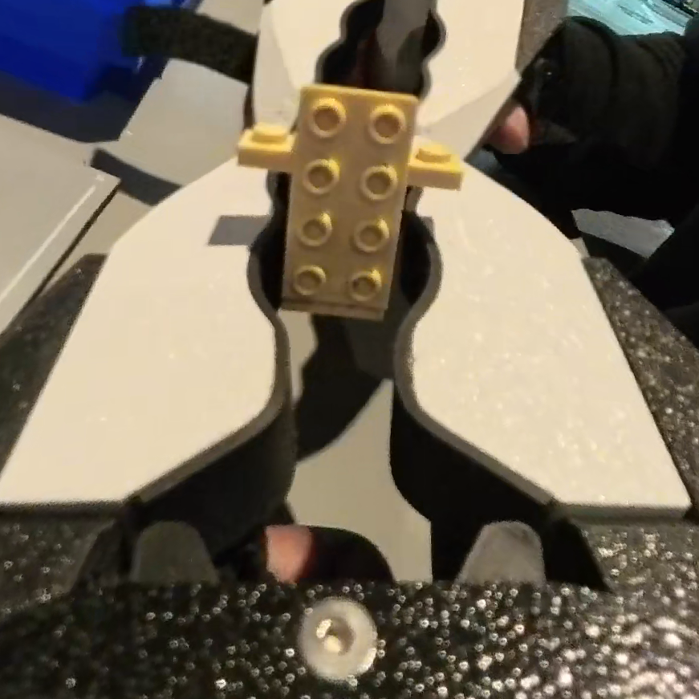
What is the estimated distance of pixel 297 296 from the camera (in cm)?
10.6

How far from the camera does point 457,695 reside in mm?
53

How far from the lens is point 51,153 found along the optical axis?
231 mm

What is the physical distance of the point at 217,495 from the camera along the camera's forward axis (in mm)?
74

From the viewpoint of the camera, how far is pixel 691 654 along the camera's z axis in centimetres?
5.6

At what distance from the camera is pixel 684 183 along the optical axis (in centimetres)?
36.2

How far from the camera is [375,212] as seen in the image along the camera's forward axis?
0.10 m

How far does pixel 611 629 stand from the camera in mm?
57

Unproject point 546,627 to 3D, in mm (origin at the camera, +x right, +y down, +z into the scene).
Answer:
(15, 20, 56)

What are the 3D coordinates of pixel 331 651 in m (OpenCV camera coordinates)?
(-0.002, 0.022, 0.060)

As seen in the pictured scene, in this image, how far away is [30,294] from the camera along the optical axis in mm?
193
